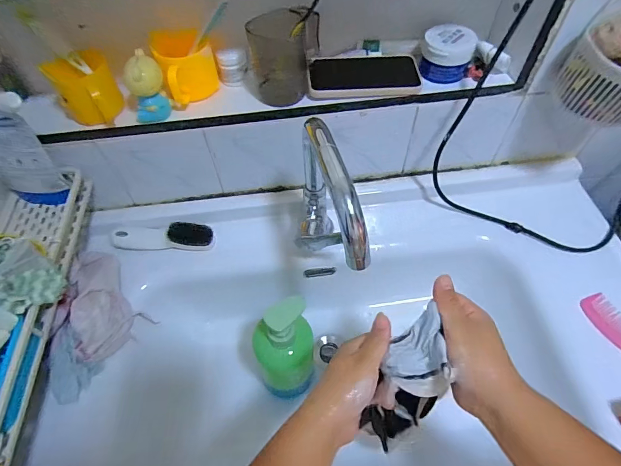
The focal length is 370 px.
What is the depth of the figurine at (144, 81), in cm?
47.8
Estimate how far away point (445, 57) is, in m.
0.48
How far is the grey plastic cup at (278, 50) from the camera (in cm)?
48.6
